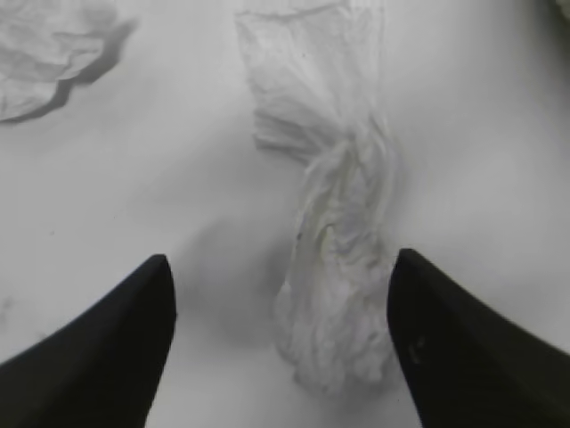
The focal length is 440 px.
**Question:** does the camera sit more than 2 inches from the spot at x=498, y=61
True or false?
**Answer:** true

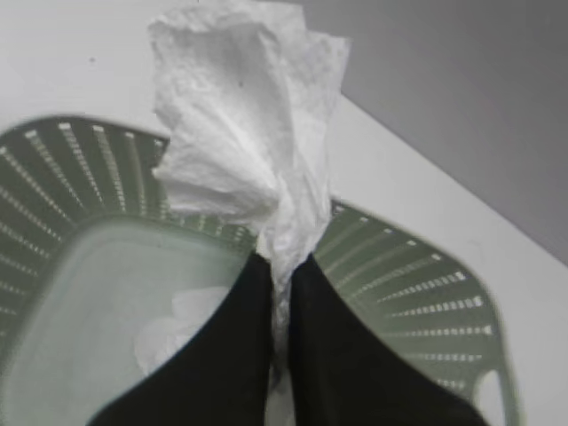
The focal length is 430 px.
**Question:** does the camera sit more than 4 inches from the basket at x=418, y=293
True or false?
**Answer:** true

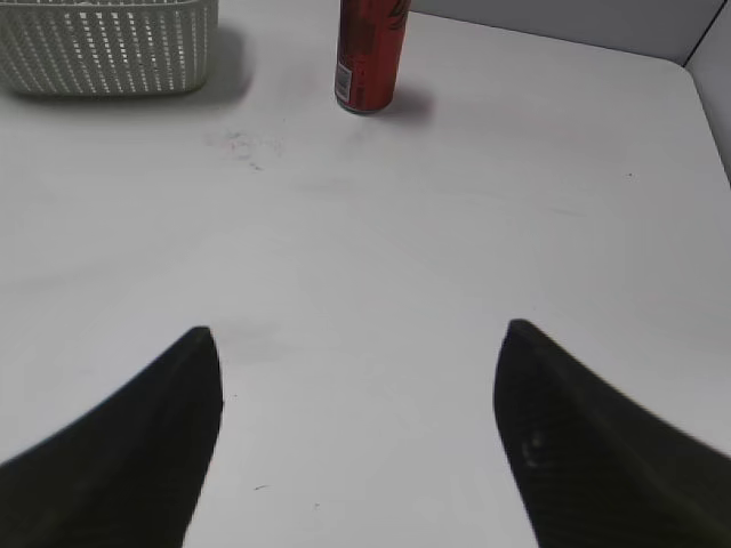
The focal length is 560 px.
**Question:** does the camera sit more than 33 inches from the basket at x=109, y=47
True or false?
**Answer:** false

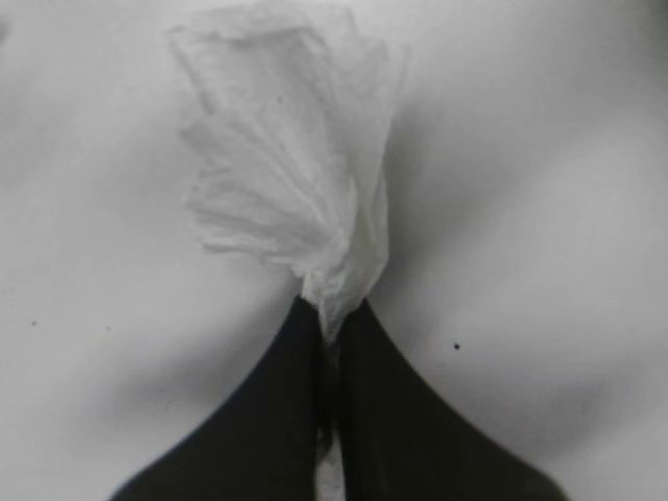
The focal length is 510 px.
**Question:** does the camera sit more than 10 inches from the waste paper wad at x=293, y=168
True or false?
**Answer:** false

